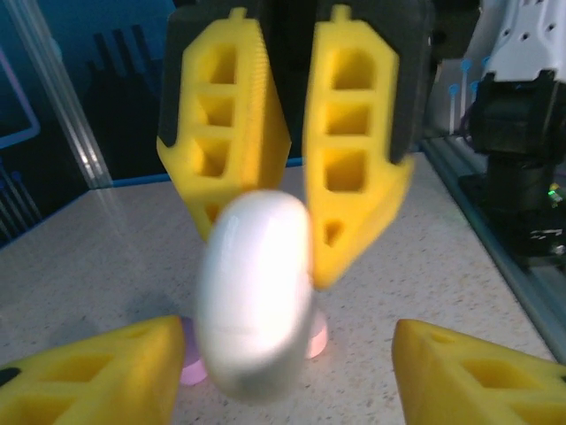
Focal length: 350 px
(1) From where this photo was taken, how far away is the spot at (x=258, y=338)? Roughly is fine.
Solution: 7 centimeters
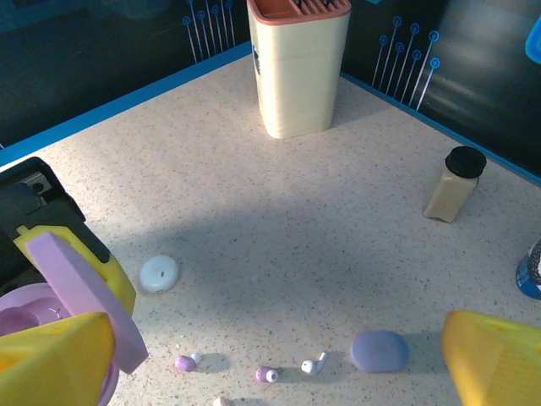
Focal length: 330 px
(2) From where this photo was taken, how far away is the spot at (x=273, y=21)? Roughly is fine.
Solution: 43 centimeters
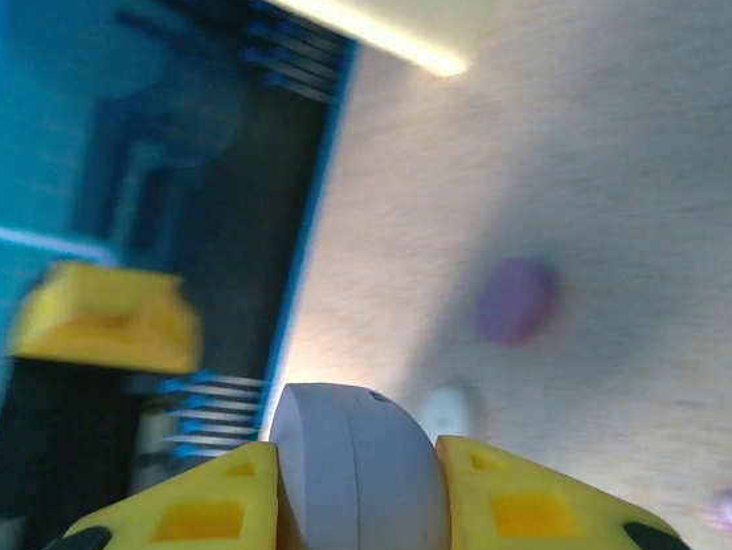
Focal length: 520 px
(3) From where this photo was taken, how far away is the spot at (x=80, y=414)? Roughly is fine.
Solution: 17 centimeters
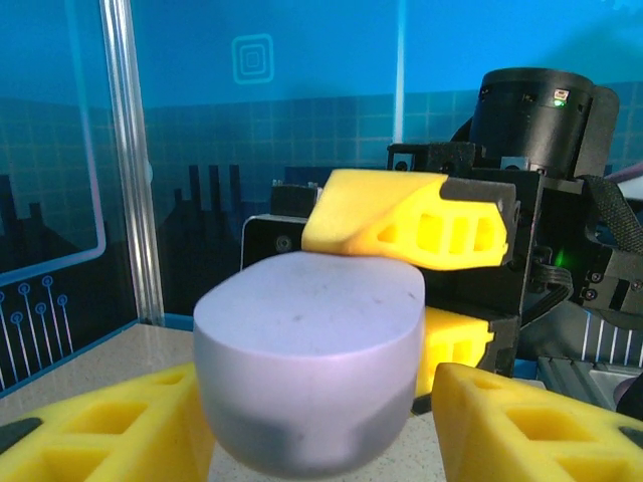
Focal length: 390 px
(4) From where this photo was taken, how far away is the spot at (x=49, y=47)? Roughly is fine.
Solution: 60 centimeters
